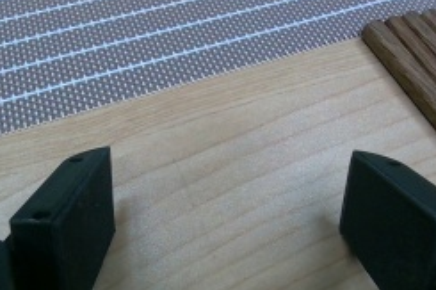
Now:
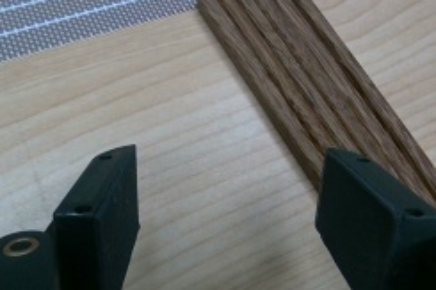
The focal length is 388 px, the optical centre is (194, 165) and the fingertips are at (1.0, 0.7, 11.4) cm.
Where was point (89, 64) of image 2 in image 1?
[248, 98]
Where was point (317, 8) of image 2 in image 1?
out of view
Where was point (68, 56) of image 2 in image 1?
[223, 87]
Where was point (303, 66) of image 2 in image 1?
out of view
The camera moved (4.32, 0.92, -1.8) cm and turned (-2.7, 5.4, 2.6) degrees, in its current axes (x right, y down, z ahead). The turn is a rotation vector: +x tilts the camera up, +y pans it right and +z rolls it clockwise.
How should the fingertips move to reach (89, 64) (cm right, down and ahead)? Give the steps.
Same point in image 1: (248, 98)
Lens distortion: small
Corrected for the turn = (248, 98) rotated by (2.7, -5.4, -2.6) degrees = (208, 78)
Shift in x = 208 - 89 = 119 px
Pixels from centre = 208 - 194 = 14 px
Depth = (focal length * move right - pixels from centre * move ahead) / shift = (388 * 4.32 - 14 * (-1.8)) / 119 = (1676.16 - (-25.2)) / 119 = 1701.36 / 119 = 14.3 cm
Right of the camera = (x - centre x) * depth / focal length = (89 - 194) * 14.3 / 388 = -3.9 cm
Down from the camera = (y - centre y) * depth / focal length = (64 - 165) * 14.3 / 388 = -3.7 cm
Offset = (right, down, depth) - fingertips = (-3.9, -3.7, 14.3) - (1.0, 0.7, 11.4) = (-4.9, -4.4, 2.9) cm
Between the fingers? no
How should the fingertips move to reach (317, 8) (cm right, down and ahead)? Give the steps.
Same point in image 1: out of view, so can't triangulate
Depth by eye ≈ 16.6 cm
Right of the camera = (x - centre x) * depth / focal length = (317 - 194) * 16.6 / 388 = 5.3 cm
Down from the camera = (y - centre y) * depth / focal length = (8 - 165) * 16.6 / 388 = -6.7 cm
Offset = (right, down, depth) - fingertips = (5.3, -6.7, 16.6) - (1.0, 0.7, 11.4) = (4.3, -7.4, 5.2) cm
Between the fingers? no
